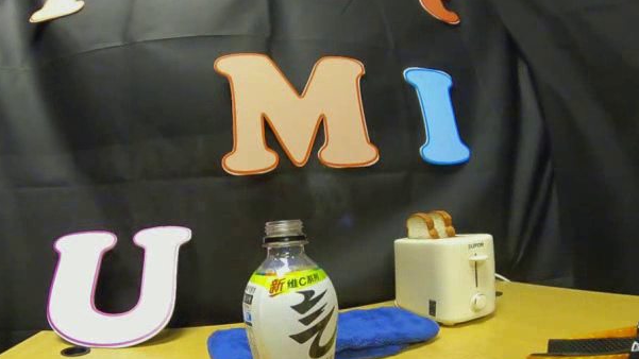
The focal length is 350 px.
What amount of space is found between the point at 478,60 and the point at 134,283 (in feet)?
3.729

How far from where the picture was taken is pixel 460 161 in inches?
31.58

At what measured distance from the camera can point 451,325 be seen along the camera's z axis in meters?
0.421

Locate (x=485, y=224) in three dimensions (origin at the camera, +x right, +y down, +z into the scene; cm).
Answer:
(42.2, 11.1, 78.2)

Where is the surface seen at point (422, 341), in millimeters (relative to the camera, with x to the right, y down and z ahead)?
(134, 216, 359)

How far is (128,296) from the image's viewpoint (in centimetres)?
51.8

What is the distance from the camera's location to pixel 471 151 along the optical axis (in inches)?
32.43

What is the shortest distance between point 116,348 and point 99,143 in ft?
1.411

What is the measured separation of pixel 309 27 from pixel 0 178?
2.579 ft

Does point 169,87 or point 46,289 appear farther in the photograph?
point 169,87

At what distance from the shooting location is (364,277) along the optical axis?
654 mm

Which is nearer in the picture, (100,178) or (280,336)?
(280,336)

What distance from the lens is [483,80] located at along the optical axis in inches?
35.68

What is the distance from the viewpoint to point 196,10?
0.697m

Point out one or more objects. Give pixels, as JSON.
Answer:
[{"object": "water bottle", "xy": [293, 339]}]

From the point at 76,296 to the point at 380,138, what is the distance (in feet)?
2.298

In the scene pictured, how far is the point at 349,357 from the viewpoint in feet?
1.053

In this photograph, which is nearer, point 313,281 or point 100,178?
point 313,281
